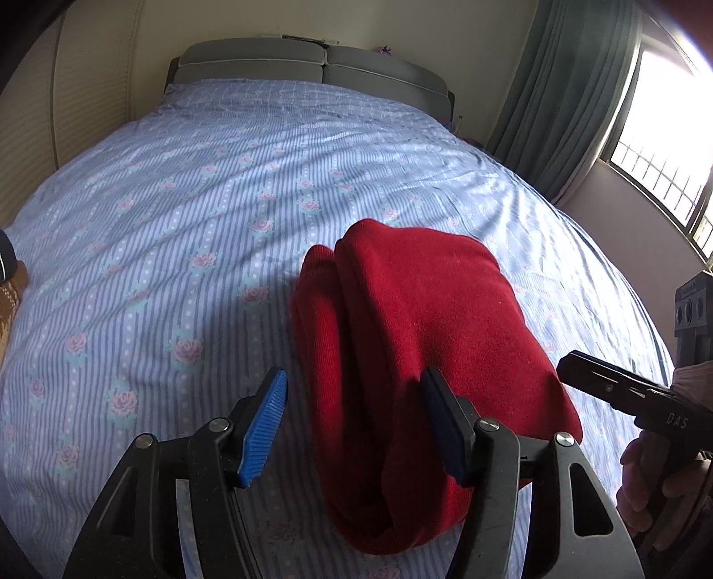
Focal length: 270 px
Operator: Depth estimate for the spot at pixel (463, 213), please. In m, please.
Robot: 0.395m
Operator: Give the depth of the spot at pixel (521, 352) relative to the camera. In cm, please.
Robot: 13.9cm
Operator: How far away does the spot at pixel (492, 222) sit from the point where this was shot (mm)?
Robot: 412mm
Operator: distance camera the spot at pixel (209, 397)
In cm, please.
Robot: 15.1cm
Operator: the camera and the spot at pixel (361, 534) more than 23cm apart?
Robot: No
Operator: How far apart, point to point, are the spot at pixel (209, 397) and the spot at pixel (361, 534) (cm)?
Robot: 12.1cm
